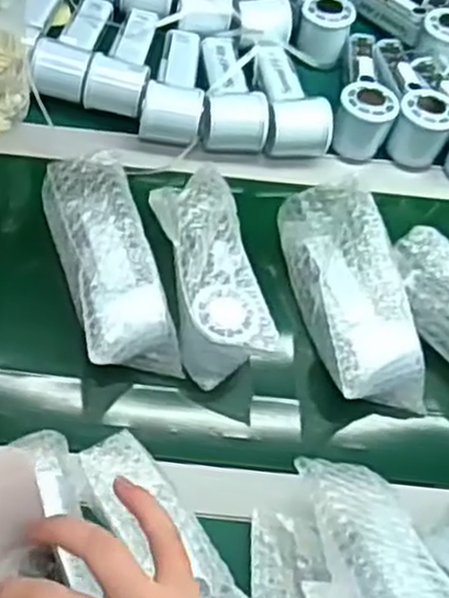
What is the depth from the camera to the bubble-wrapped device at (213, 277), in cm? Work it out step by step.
Opposite edges: (160, 187), (223, 380)
True span across the line of sight ~ 18.1 cm
Apparent span = sqrt((223 - 160)**2 + (380 - 187)**2) = 203 px
Focal length ~ 770 px
Distance from the camera = focal length * true span / apparent span = 770 * 18.1 / 203 = 68.7 cm
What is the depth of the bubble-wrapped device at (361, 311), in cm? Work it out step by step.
Opposite edges: (322, 185), (392, 407)
True span across the line of sight ~ 20.6 cm
Apparent span = sqrt((392 - 322)**2 + (407 - 185)**2) = 233 px
Distance from the camera = focal length * true span / apparent span = 770 * 20.6 / 233 = 68.1 cm
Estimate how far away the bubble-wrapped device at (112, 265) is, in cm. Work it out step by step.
Opposite edges: (77, 158), (141, 370)
True span across the line of sight ~ 19.6 cm
Apparent span = sqrt((141 - 77)**2 + (370 - 158)**2) = 221 px
Distance from the camera = focal length * true span / apparent span = 770 * 19.6 / 221 = 68.3 cm
